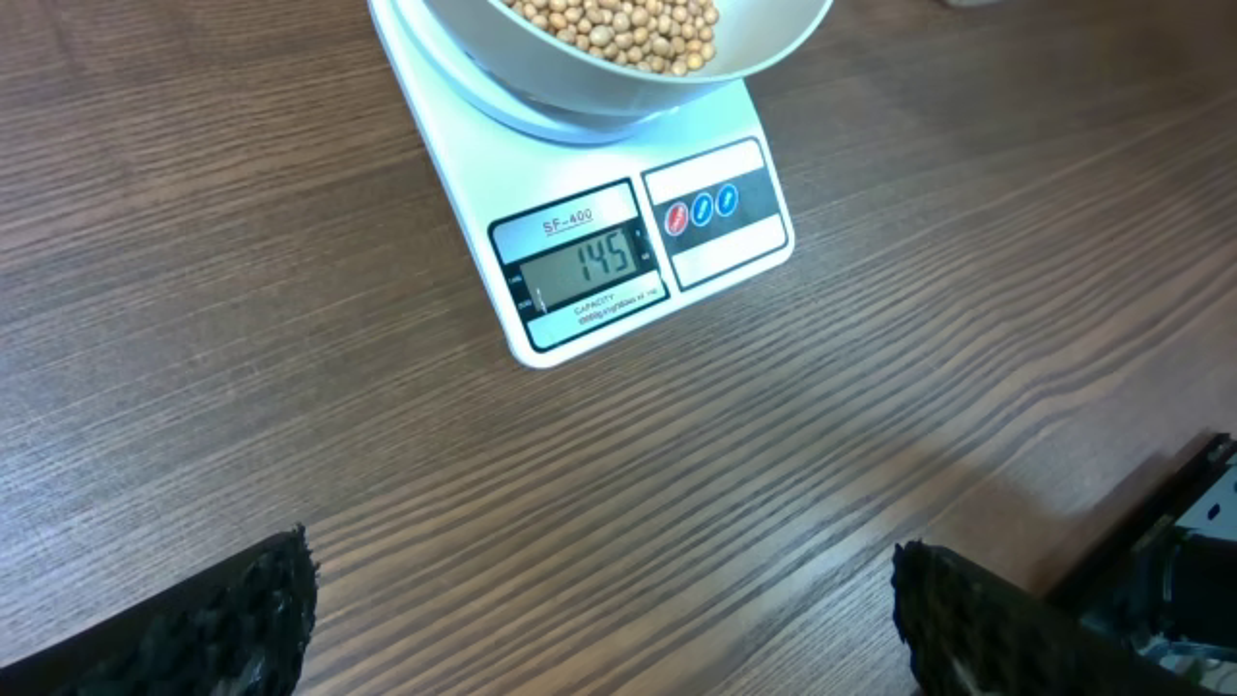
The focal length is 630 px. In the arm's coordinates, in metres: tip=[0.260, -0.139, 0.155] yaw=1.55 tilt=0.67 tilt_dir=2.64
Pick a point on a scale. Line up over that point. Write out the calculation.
Scale: pixel (625, 215)
Spot straight below the gripper: (469, 482)
Offset right in the image ≈ 0.058 m
Offset up in the image ≈ 0.112 m
Image right, in the arm's axes = (cos(yaw), sin(yaw)) = (cos(1.55), sin(1.55)) = (0.021, 1.000)
Image up, in the arm's axes = (-sin(yaw), cos(yaw)) = (-1.000, 0.021)
Move = offset right × image right + offset up × image up = 0.058 × (0.021, 1.000) + 0.112 × (-1.000, 0.021) = (-0.111, 0.060) m
Target = tip + move = (0.260, -0.139) + (-0.111, 0.060) = (0.149, -0.079) m
Length of the move = √((-0.111)² + 0.060²) = 0.126 m
Lined up before the move (within 0.02 m)? 0.126 ≥ 0.02, so no
